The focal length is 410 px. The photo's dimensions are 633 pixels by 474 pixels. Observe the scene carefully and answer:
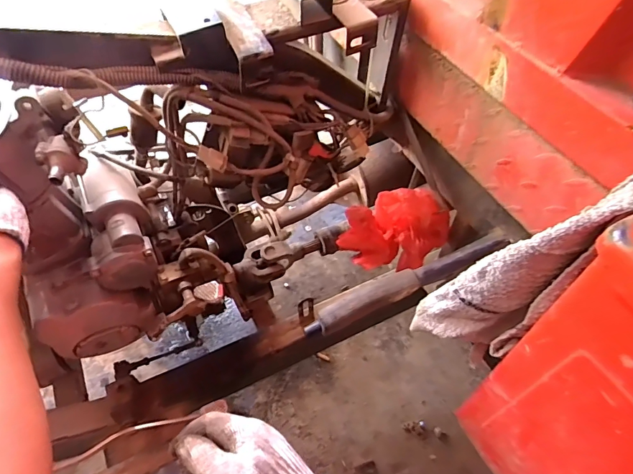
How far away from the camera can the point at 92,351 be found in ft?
1.77

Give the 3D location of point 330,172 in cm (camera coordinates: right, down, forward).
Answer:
(2.0, -9.5, 61.8)

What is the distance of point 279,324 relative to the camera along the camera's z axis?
69.4cm

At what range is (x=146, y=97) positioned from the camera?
1.695 feet

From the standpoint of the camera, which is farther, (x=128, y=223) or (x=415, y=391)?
(x=415, y=391)

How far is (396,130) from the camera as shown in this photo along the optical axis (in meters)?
0.68

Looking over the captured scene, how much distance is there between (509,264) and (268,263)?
412mm

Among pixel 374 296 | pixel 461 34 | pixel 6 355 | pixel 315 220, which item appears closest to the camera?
pixel 6 355

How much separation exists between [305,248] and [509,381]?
39.3cm

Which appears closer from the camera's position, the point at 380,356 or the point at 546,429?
the point at 546,429

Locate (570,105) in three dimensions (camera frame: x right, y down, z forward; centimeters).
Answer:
(23.7, -12.2, 40.5)

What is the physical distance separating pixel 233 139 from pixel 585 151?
14.26 inches

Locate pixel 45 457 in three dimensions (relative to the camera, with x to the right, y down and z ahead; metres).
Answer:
(-0.180, 0.147, 0.257)

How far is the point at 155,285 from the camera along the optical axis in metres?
0.55

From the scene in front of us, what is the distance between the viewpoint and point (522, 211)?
504 mm

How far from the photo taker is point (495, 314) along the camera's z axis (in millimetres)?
340

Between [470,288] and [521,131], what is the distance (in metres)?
0.23

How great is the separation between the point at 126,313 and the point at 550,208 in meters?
0.54

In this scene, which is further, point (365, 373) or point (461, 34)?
point (365, 373)

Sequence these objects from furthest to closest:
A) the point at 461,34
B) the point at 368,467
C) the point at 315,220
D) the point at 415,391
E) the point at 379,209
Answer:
the point at 315,220, the point at 415,391, the point at 368,467, the point at 379,209, the point at 461,34

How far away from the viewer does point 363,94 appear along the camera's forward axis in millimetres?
626

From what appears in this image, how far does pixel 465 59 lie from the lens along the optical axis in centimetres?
50.5

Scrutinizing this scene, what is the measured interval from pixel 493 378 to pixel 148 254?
1.372 ft
